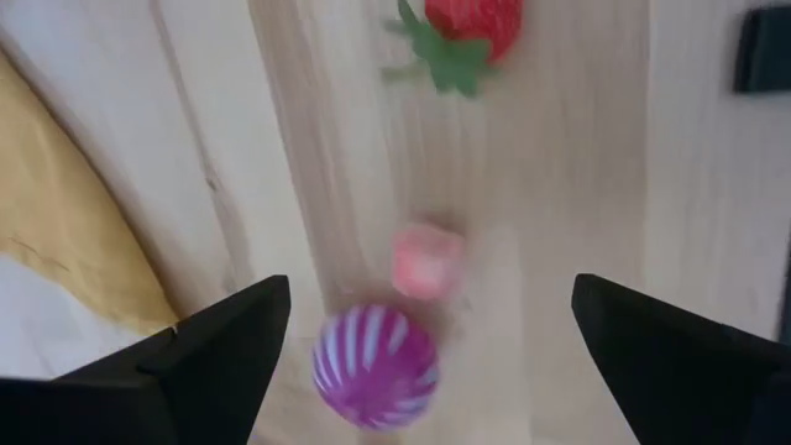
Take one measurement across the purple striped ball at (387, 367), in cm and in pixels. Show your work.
Physical span ≈ 5.1 cm
Endpoints: (314, 367), (438, 367)
Span in pixels = 438 − 314 = 124 px
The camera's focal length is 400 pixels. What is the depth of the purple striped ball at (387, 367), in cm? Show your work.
Depth = focal length × physical span ÷ span in pixels = 400 × 5.1 ÷ 124 = 16.5 cm
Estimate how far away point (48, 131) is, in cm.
19.8
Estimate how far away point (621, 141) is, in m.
0.138
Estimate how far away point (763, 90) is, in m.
0.120
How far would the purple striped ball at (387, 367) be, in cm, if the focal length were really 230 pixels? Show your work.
Depth = focal length × physical span ÷ span in pixels = 230 × 5.1 ÷ 124 = 9.5 cm
